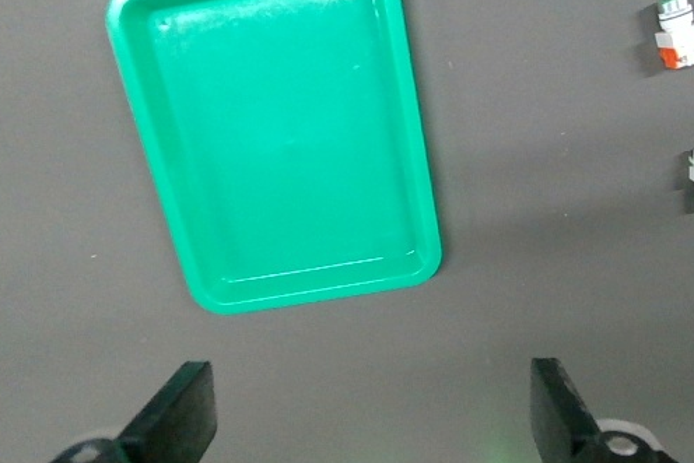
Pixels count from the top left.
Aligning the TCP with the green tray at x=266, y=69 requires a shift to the left.
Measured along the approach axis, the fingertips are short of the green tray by 14.6 inches.
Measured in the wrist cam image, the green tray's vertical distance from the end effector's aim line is 5.8 inches up.
